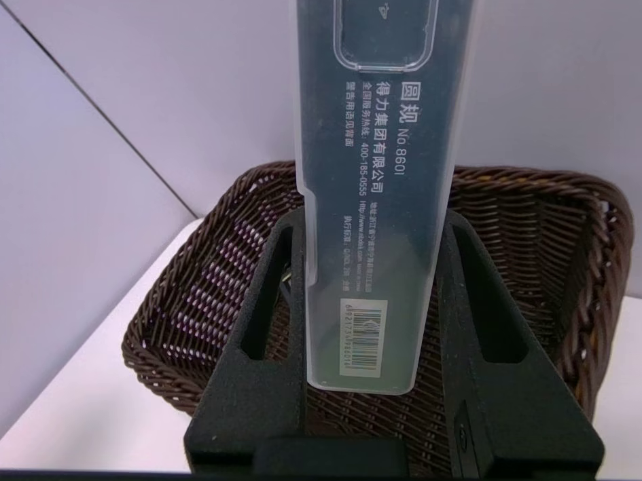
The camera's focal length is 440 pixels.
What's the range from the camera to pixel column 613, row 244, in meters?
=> About 0.197 m.
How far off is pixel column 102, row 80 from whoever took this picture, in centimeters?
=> About 44.1 cm.
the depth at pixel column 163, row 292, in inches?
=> About 13.4 in.
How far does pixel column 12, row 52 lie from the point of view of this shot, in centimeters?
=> About 43.6 cm.
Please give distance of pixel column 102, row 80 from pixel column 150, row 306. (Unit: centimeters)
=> About 25.3 cm.
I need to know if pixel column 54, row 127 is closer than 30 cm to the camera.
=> No.
